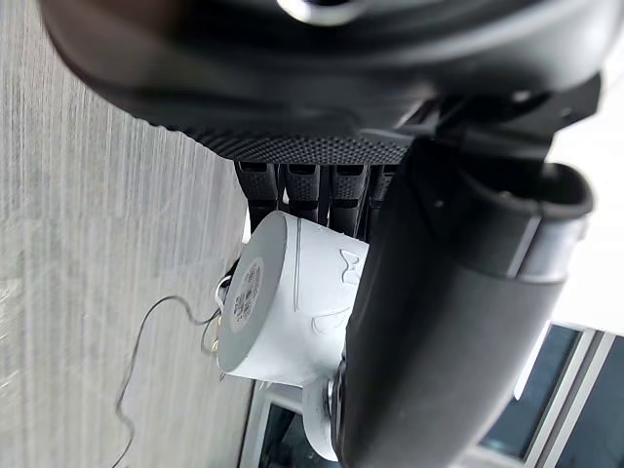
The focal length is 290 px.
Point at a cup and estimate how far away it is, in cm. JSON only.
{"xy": [286, 303], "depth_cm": 9.9}
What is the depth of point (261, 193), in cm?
13.7
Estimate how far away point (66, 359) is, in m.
0.81
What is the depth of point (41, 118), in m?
0.62
